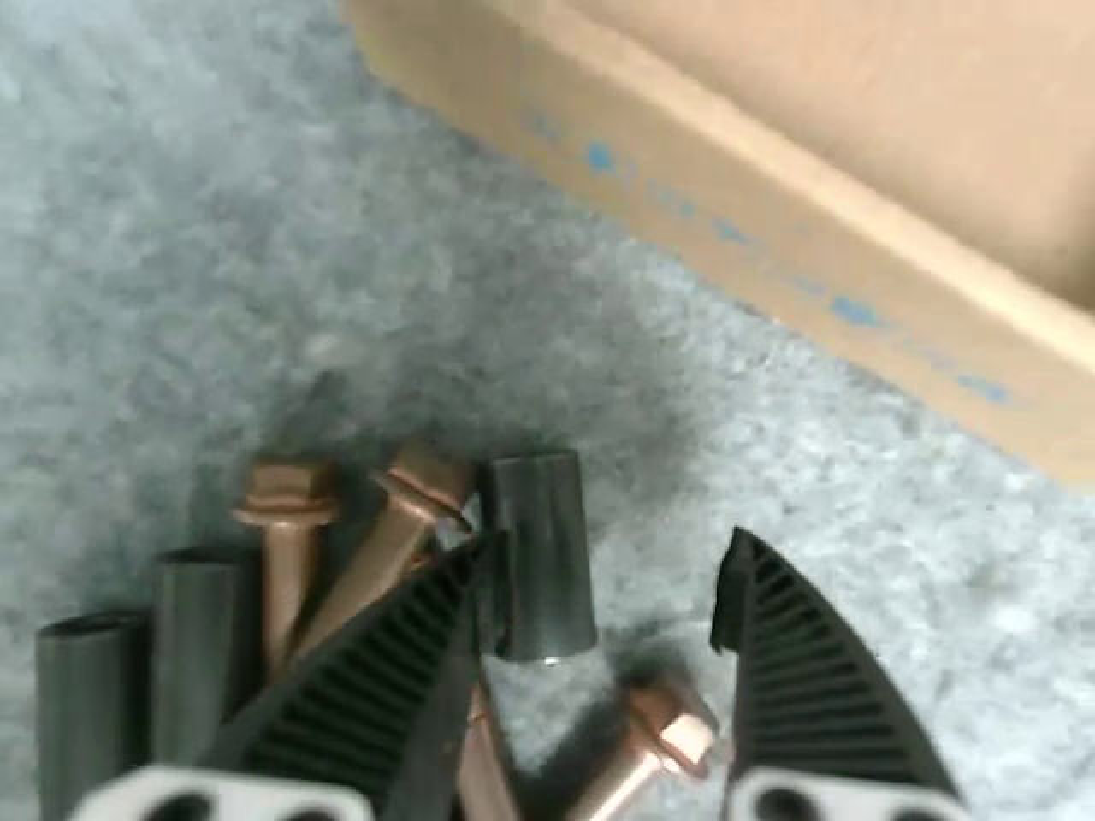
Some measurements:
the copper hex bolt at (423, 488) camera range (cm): 13.1
